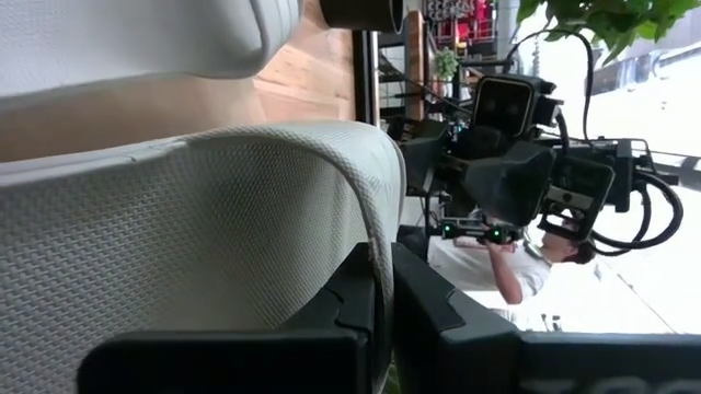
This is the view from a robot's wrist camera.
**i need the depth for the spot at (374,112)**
Maybe 71.4 cm.

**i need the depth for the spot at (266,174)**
Maybe 11.9 cm.

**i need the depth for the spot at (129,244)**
Maybe 9.9 cm.

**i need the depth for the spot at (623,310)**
Maybe 339.0 cm.

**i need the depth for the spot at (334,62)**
Maybe 56.0 cm.

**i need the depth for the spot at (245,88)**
Maybe 24.3 cm.

